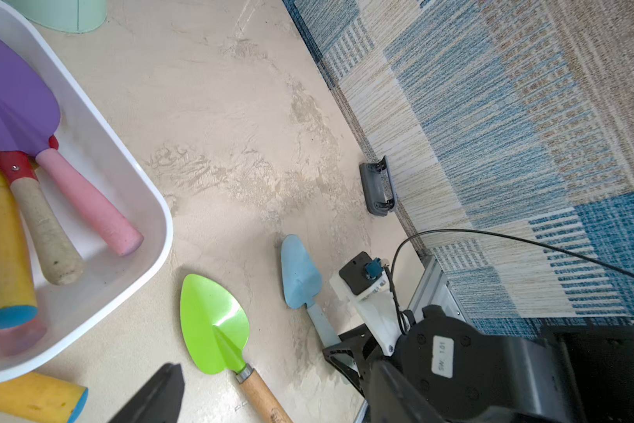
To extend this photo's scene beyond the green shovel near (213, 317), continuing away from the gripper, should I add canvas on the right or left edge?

left

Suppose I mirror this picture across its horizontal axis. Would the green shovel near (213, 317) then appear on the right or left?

left

